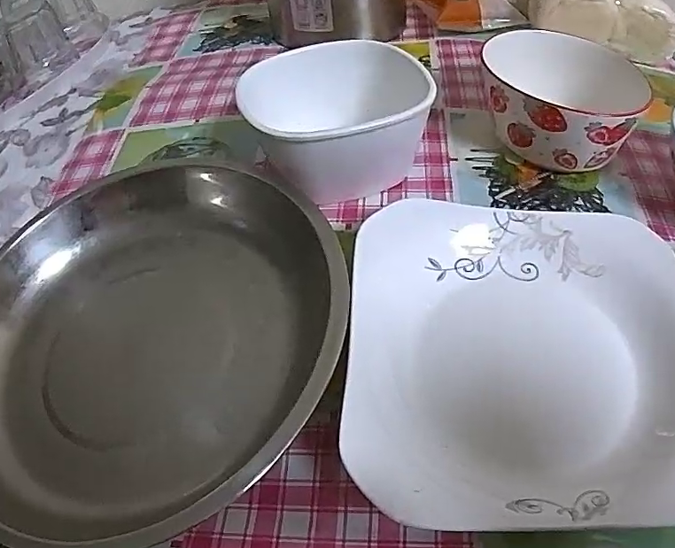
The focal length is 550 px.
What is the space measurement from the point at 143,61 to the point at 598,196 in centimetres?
43.9

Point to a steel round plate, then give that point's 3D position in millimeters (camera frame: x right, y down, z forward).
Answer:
[139, 359], at (-104, 41, 269)

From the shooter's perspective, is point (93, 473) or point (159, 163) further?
point (159, 163)

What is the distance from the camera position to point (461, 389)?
235 mm

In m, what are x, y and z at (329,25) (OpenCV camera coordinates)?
(-0.008, -0.222, 0.445)

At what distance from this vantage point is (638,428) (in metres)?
0.212

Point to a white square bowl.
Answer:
(338,116)

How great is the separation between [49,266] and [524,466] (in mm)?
293

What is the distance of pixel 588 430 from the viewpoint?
216 millimetres

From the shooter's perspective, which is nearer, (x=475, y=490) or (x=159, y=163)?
(x=475, y=490)

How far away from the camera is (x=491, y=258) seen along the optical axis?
277 millimetres

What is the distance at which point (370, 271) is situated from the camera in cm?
25.8

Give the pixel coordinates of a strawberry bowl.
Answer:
[564, 98]

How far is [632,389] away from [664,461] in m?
0.043

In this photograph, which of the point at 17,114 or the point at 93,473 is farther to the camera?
the point at 17,114

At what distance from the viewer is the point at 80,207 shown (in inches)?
12.47

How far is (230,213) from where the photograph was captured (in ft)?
1.031

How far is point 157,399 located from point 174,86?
30.4 centimetres

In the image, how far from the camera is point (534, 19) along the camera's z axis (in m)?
0.430

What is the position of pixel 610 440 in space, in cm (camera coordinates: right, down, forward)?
(12.2, 6.9, 21.2)

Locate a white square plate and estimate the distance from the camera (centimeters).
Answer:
(529, 364), 24.1 centimeters
